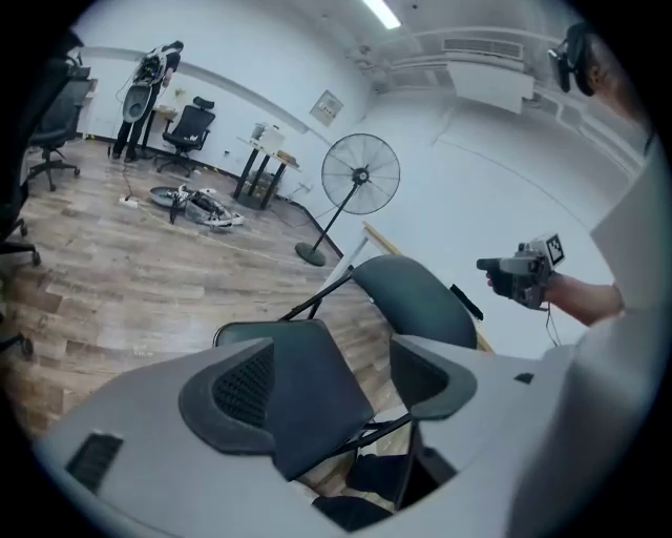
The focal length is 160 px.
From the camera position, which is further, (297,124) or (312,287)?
(297,124)

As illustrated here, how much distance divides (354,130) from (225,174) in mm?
2717

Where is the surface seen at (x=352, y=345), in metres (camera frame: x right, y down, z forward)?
(0.146, 0.633, 1.171)

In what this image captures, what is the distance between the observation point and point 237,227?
1477mm

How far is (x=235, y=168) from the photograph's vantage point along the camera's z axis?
94.11 inches

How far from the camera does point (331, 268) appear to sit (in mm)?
2028

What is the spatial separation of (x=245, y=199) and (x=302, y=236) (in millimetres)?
1055

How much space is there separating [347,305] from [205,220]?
1.571 metres

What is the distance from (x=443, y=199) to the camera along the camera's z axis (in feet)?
5.069

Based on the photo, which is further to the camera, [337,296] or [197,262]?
[337,296]

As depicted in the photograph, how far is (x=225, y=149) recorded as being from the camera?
2.077 meters

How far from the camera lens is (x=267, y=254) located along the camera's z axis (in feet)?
4.732

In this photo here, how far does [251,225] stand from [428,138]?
262.6cm

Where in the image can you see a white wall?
(473,169)

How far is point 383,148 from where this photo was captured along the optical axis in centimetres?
129.7

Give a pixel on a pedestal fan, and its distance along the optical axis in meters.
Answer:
(361,173), 1.392 meters

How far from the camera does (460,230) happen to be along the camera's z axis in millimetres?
1405

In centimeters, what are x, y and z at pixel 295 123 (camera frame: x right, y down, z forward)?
(-70.6, -263.1, 232.4)

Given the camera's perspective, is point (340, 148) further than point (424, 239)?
No
